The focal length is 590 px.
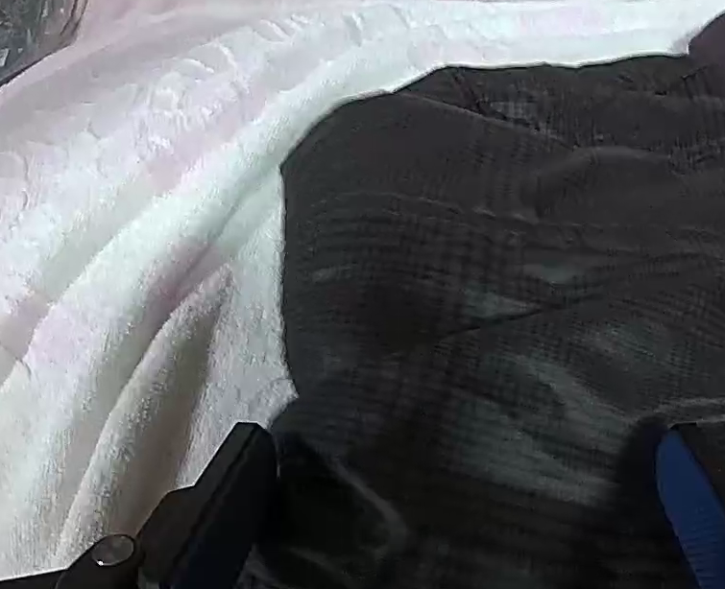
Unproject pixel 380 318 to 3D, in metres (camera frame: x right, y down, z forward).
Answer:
(0.005, 0.006, 0.150)

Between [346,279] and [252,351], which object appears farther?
[252,351]

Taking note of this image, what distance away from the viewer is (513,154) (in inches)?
7.09

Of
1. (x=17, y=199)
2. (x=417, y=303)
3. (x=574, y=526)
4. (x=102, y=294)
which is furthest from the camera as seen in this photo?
(x=17, y=199)

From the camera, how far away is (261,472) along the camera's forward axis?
111 mm

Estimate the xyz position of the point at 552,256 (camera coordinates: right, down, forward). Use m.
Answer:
(0.051, -0.010, 0.152)

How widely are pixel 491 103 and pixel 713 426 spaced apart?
0.16 metres

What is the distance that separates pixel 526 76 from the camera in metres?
0.24

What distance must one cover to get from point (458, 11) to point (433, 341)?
291 mm

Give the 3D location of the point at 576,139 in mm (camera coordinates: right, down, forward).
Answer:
(84, -62, 218)

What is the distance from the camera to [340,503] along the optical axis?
0.12 meters

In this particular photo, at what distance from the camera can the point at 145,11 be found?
1.440ft

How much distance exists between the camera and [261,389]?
18.5 centimetres

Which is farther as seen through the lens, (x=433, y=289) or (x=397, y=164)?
(x=397, y=164)

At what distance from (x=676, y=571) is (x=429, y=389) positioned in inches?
2.64

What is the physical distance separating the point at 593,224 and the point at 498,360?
0.06 meters

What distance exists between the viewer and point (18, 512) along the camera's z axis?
16.3cm

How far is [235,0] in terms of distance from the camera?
1.371 feet

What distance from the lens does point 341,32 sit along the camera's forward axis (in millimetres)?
325

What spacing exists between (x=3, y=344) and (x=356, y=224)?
15.5cm

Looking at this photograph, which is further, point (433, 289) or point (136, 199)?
point (136, 199)

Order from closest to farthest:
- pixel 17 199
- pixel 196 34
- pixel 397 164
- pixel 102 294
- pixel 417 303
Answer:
pixel 417 303 < pixel 397 164 < pixel 102 294 < pixel 17 199 < pixel 196 34

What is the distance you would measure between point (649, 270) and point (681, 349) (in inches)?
1.04
